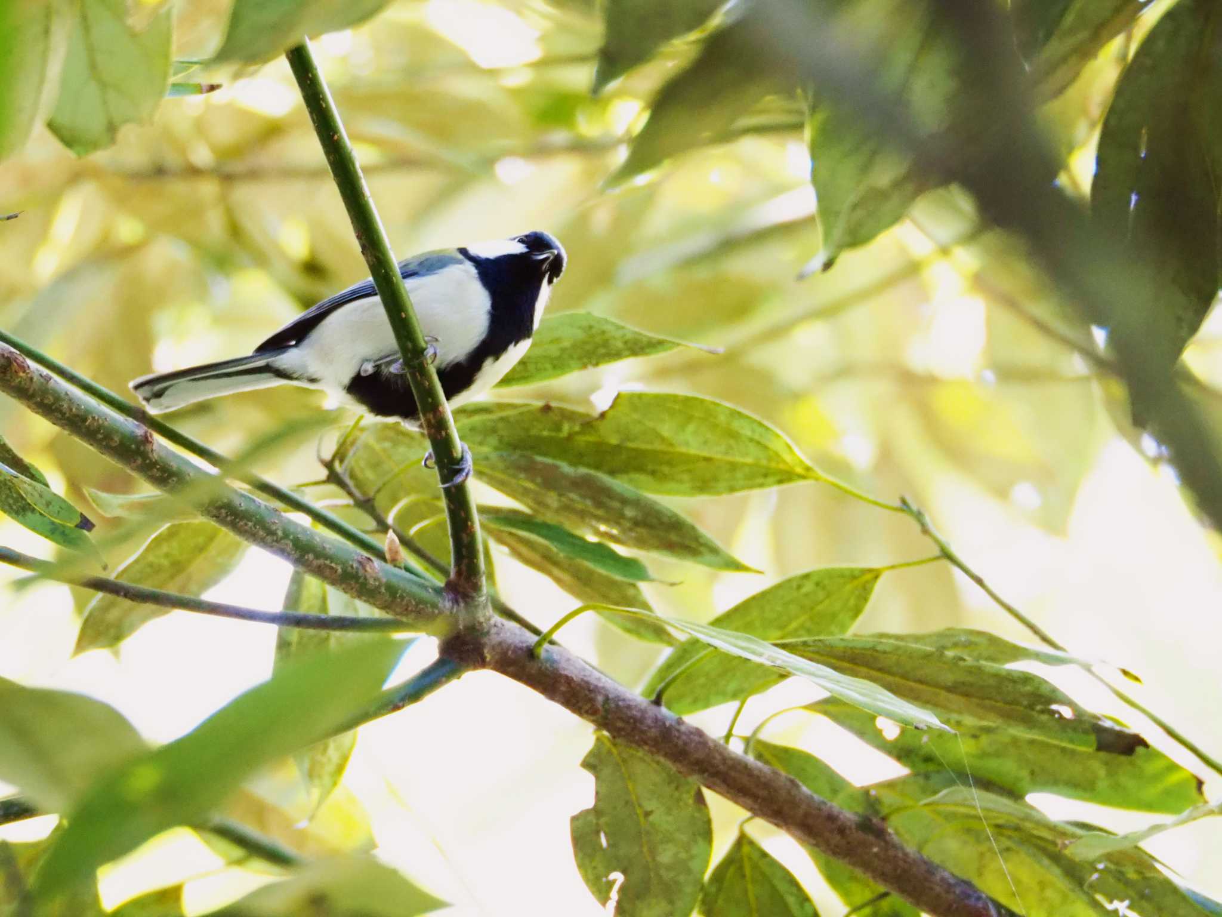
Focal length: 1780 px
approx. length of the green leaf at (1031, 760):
0.109m.
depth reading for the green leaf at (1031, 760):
0.492m.
